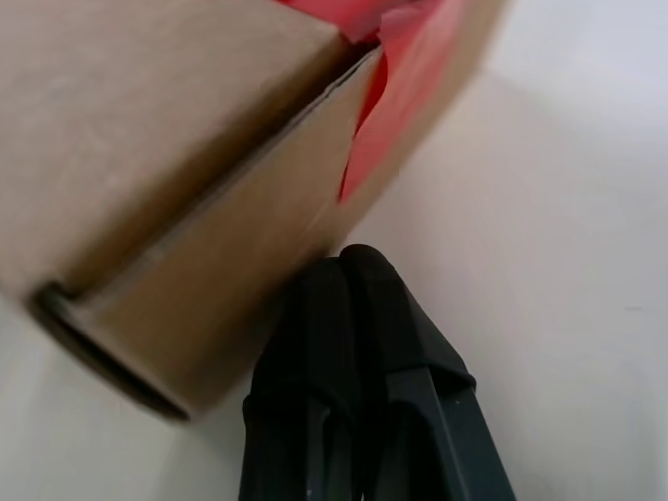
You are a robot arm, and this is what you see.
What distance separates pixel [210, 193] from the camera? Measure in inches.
about 2.2 in
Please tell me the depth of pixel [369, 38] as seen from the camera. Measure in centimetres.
about 6.2 cm
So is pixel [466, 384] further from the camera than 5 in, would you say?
no
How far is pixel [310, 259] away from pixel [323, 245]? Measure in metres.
about 0.004 m
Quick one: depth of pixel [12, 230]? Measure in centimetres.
about 6.1 cm
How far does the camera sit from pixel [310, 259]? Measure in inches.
about 3.3 in
